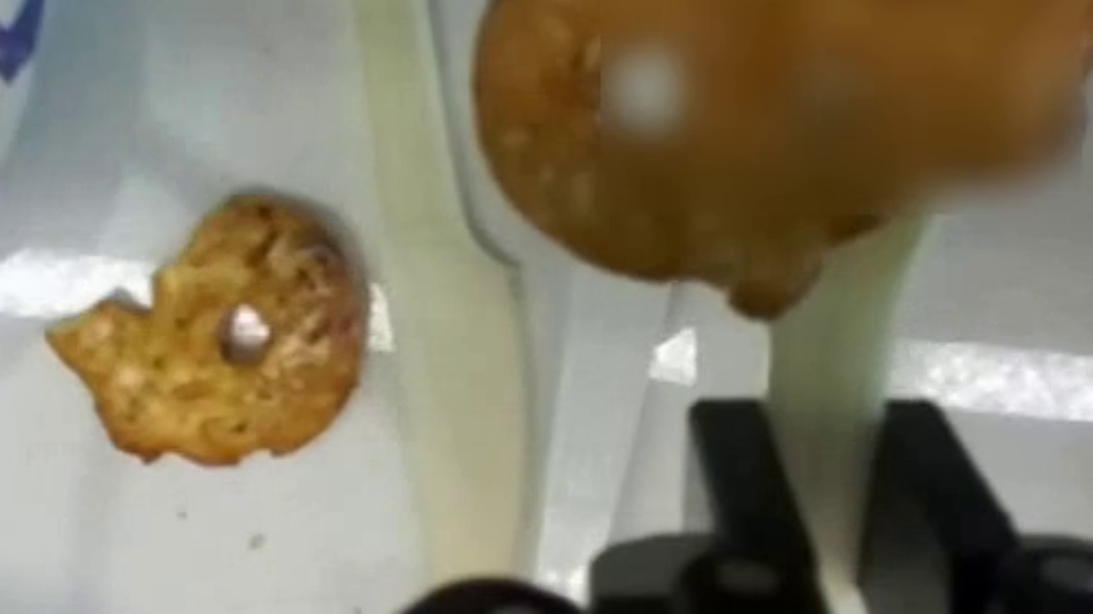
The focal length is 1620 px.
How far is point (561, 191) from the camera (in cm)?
15.3
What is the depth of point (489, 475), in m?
0.222
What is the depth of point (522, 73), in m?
0.150
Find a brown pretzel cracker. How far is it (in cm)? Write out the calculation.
Location: (204, 400)
Endpoints: (109, 437), (350, 262)
Apparent size = √((350 - 109)² + (437 - 262)²) = 298 px
True size ≈ 4.1 cm
Distance = focal length × true size / apparent size = 1620 × 4.1 / 298 = 22.3 cm
